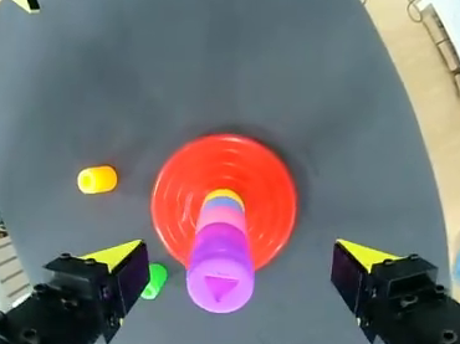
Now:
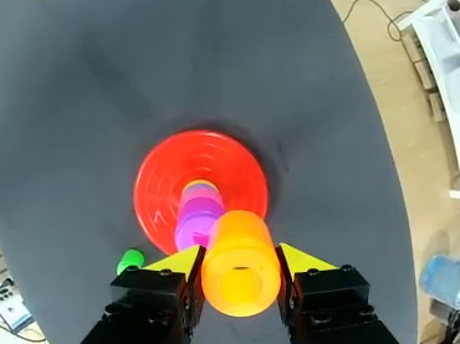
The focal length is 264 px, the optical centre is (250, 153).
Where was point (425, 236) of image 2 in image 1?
[459, 223]
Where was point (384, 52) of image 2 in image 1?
[406, 35]
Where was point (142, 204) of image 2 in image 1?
[160, 216]
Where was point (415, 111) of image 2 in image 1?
[443, 94]
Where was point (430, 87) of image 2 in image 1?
[456, 68]
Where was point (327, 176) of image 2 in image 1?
[358, 176]
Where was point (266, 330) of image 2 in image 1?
[295, 338]
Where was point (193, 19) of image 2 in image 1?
[201, 15]
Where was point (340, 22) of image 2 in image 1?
[362, 9]
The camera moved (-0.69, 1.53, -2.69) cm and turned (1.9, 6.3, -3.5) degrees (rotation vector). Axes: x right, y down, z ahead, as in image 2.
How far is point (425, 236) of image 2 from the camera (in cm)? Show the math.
Same point in image 1: (459, 223)
Lens distortion: too large to triangulate
Depth by eye ≈ 122.3 cm
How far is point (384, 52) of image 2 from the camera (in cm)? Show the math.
Same point in image 1: (406, 35)
Lens distortion: too large to triangulate
Depth by eye ≈ 121.8 cm
